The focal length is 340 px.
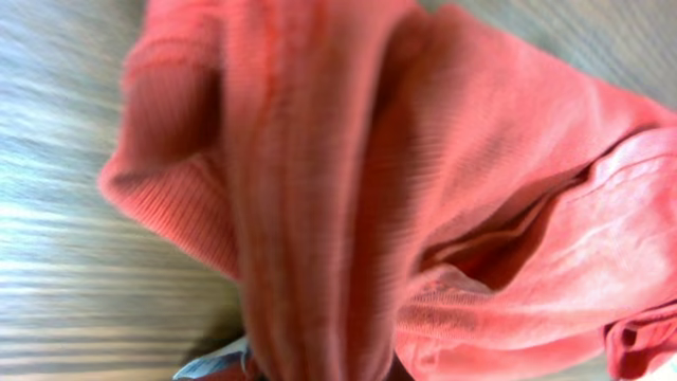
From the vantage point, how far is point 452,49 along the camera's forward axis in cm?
8.6

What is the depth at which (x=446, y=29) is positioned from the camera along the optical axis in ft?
0.277

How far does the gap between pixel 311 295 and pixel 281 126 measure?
41mm

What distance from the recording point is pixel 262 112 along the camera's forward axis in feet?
0.247

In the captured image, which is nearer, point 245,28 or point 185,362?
point 245,28

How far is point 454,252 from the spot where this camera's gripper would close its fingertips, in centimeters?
5.0

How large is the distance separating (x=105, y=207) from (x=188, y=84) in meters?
0.031

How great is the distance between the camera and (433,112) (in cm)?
8.9

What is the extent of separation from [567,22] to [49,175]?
13.4 centimetres

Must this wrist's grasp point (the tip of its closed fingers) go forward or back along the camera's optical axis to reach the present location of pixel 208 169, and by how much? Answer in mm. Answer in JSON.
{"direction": "back", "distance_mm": 18}

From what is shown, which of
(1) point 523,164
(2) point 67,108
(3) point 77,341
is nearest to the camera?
(2) point 67,108

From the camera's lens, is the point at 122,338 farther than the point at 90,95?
Yes

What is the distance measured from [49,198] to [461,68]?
9.6cm

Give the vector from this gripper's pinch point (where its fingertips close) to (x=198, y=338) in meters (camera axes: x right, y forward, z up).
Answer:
(-0.039, 0.002, -0.008)

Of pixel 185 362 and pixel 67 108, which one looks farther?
pixel 185 362

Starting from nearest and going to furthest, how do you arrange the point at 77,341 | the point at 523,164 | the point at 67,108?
the point at 67,108
the point at 77,341
the point at 523,164

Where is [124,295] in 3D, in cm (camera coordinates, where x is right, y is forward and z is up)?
(-5.2, 8.2, -2.5)

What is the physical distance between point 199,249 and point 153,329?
2.8 cm

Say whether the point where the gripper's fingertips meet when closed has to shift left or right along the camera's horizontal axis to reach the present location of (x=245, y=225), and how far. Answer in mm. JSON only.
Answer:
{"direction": "left", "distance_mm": 21}

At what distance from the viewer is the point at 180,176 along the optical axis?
7.5 cm

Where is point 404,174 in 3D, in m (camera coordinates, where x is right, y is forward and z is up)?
(0.018, 0.094, 0.005)

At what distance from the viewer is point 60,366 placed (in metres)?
0.084

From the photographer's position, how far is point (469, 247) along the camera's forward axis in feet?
0.404

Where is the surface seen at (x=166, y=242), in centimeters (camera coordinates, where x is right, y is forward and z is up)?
(-4.0, 8.0, -1.2)

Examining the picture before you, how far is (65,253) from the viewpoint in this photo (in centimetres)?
7.1

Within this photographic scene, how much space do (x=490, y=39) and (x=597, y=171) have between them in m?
0.087

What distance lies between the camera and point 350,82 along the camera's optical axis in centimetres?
8.0
